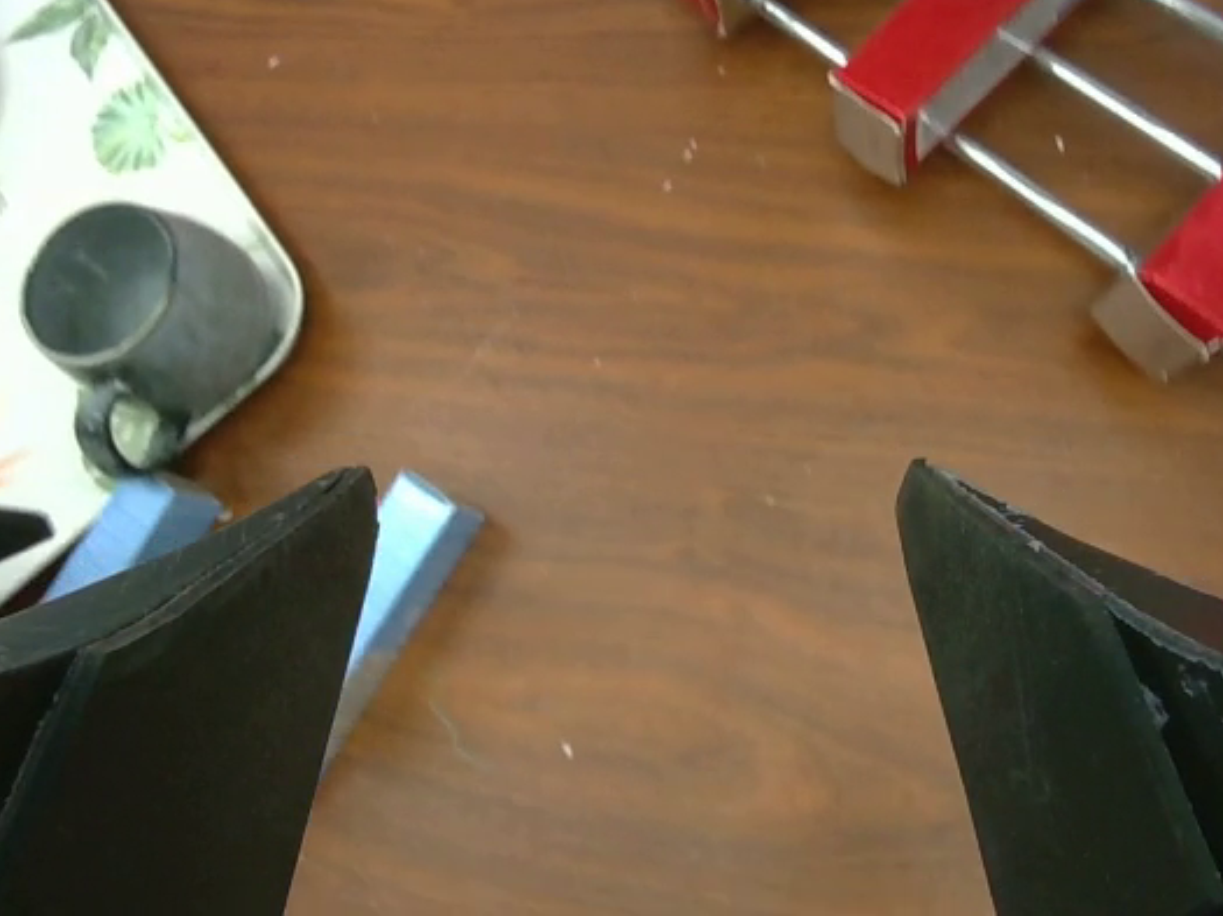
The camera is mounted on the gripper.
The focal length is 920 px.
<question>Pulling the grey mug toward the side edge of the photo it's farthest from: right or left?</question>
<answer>right</answer>
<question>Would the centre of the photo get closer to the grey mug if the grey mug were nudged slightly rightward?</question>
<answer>yes</answer>
